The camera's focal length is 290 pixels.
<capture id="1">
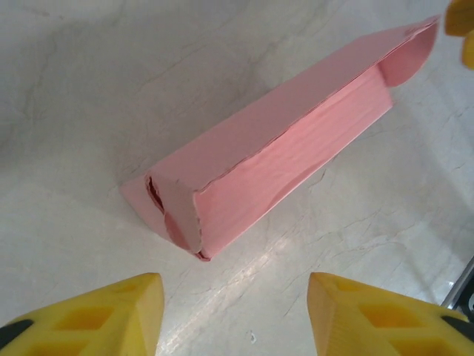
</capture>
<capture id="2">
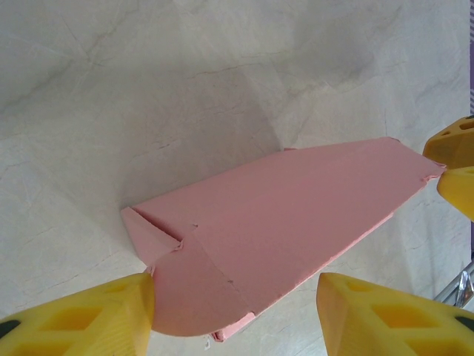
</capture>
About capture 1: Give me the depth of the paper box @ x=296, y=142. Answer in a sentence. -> The camera sees the paper box @ x=296, y=142 at a depth of 142 mm.
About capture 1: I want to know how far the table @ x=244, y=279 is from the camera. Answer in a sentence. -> The distance between the lens and the table @ x=244, y=279 is 241 mm.
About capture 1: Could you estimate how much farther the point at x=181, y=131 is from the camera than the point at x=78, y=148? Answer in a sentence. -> The depth gap between the point at x=78, y=148 and the farther point at x=181, y=131 is 32 mm.
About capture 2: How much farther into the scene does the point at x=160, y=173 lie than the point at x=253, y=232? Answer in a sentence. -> The point at x=160, y=173 sits deeper in the scene than the point at x=253, y=232, by 89 mm.
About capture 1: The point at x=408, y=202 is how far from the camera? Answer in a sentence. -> The camera sees the point at x=408, y=202 at a depth of 342 mm.
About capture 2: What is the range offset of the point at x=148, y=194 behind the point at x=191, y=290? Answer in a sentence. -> From the viewpoint, the point at x=148, y=194 is farther than the point at x=191, y=290 by approximately 107 mm.
